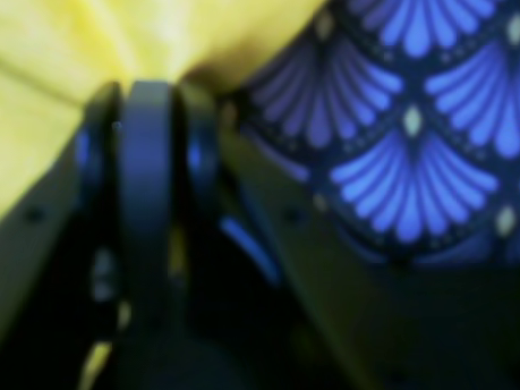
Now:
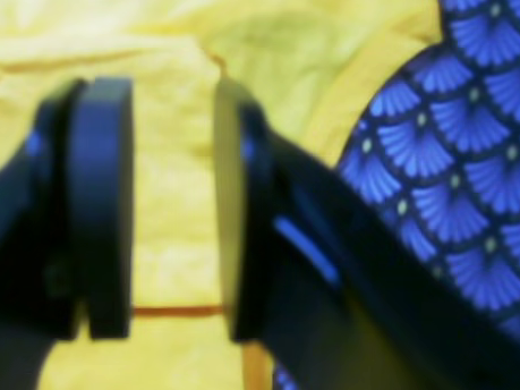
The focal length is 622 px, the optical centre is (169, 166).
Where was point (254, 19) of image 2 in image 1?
out of view
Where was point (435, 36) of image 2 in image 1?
out of view
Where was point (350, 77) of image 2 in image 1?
out of view
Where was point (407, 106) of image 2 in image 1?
out of view
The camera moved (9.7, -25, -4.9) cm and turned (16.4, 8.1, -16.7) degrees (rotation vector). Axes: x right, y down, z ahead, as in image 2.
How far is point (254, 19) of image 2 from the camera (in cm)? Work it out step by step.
In image 1: out of view, so can't triangulate
Estimated depth ≈ 25.9 cm
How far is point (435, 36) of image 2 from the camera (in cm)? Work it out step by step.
In image 1: out of view, so can't triangulate
Estimated depth ≈ 26.2 cm
